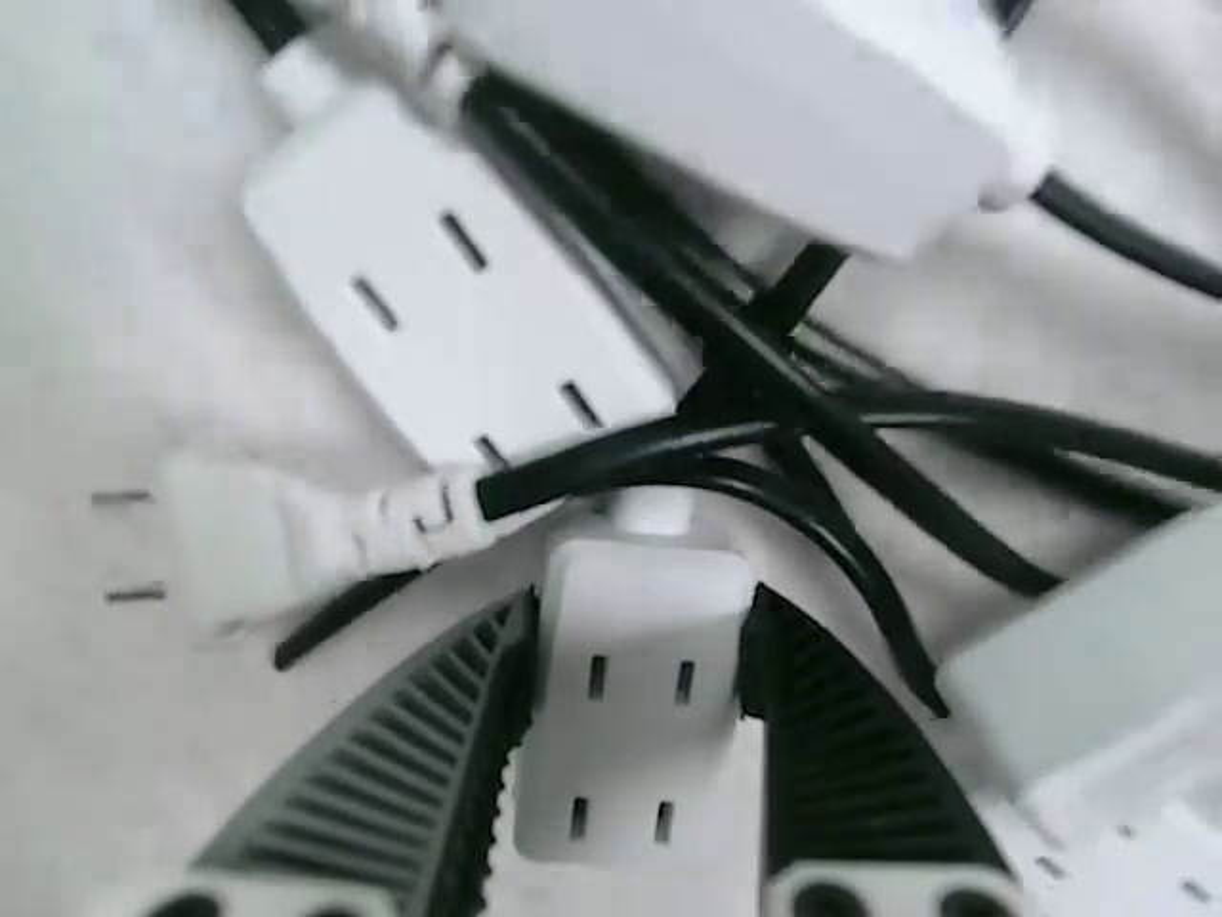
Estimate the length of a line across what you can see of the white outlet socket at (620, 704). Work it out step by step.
Actual size ≈ 2.8 cm
Opposite edges: (541, 695), (740, 719)
Size in pixels = √((740 - 541)² + (719 - 695)²) = 200 px
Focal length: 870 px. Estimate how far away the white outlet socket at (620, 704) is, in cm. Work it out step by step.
Depth = focal length · actual size / size in pixels = 870 · 2.8 / 200 = 12.2 cm
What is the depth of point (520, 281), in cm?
10.4
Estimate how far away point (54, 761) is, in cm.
14.3
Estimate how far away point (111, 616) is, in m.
0.131
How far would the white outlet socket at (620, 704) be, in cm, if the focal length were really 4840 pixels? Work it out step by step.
Depth = focal length · actual size / size in pixels = 4840 · 2.8 / 200 = 67.8 cm
